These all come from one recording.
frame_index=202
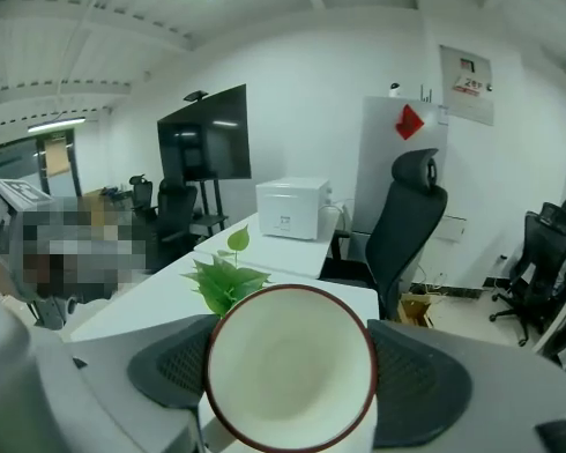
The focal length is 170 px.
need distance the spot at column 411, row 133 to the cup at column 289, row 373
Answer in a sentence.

They're about 1.13m apart.

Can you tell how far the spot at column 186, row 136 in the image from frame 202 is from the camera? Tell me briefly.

Maybe 1.40m.

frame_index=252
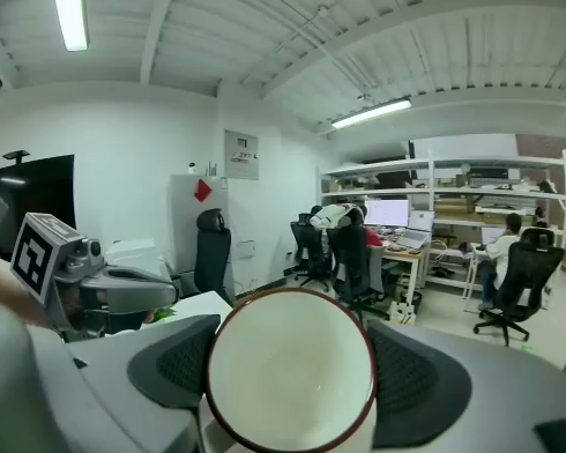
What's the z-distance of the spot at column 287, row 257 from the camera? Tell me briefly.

Roughly 2.78m.

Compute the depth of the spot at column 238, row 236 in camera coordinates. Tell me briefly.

Looks like 2.04m.

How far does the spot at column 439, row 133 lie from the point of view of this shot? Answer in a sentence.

Its depth is about 1.95m.

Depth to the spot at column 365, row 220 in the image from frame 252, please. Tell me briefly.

2.32m, roughly.

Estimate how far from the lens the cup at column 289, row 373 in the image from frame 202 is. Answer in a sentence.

I'd estimate 0.07m.

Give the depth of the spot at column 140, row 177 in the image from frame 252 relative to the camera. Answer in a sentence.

It's 1.47m away.

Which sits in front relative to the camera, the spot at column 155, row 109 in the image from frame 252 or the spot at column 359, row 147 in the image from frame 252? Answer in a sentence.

The spot at column 155, row 109 in the image from frame 252 is nearer the lens.

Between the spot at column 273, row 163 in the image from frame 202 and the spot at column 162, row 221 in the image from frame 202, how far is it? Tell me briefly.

Close to 1.36m.

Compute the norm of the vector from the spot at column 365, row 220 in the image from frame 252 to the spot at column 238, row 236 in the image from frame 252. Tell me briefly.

roughly 1.74m

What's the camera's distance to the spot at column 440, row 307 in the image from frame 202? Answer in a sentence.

That's 1.11m.

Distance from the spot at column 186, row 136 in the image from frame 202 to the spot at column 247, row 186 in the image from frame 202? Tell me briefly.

Best guess: 0.78m.

